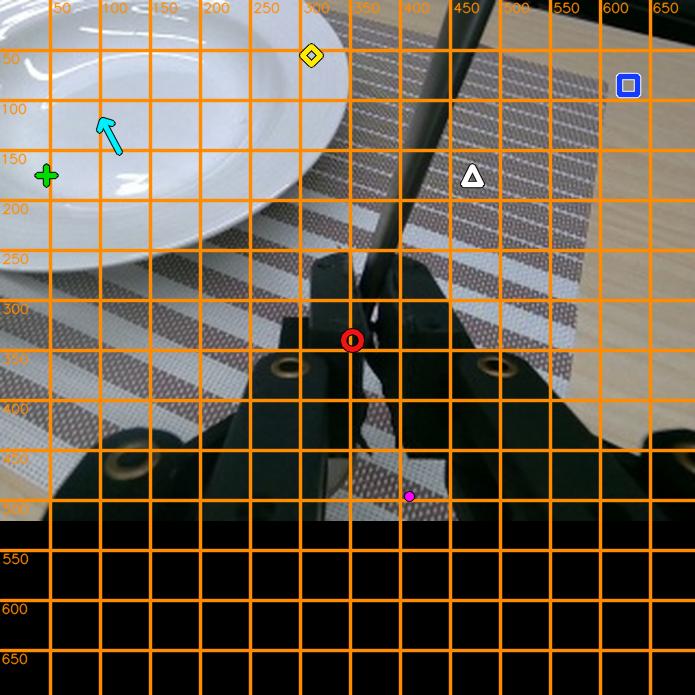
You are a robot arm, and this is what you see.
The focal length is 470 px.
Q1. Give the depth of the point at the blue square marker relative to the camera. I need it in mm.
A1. 286mm

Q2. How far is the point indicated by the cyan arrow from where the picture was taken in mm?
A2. 226mm

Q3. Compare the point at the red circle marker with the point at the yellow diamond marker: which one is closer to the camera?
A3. the point at the red circle marker

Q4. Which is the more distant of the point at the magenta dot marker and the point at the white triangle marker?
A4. the point at the white triangle marker

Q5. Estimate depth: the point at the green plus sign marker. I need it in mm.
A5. 204mm

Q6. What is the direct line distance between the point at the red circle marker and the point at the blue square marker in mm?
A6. 294mm

